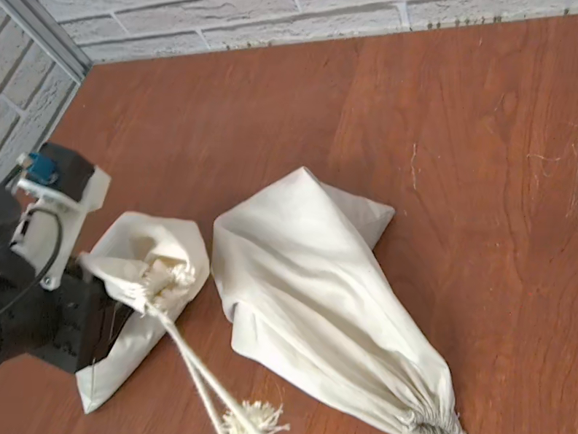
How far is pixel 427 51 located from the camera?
561 millimetres

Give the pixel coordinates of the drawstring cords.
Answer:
(205, 381)

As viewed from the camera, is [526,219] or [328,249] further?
[526,219]

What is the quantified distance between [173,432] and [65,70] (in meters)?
0.696

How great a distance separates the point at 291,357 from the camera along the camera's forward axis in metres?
0.356

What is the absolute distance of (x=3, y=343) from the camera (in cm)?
32.0

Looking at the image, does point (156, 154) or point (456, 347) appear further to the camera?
point (156, 154)

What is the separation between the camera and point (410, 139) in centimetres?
50.7

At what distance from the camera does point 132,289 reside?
378 mm

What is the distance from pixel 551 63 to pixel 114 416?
0.541 meters

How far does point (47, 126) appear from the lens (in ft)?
2.961

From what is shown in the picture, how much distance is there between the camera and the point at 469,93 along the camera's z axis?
0.503 metres

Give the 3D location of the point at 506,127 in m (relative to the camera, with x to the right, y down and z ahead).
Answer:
(0.211, -0.080, 0.463)

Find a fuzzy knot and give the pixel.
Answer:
[257,413]

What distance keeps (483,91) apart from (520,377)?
0.277 meters

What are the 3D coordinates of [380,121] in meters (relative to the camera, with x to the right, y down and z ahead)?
(0.101, -0.097, 0.538)

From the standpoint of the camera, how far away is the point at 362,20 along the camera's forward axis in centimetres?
63.4

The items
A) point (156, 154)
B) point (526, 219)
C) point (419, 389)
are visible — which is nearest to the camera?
point (419, 389)

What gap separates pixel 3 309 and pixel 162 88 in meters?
0.517
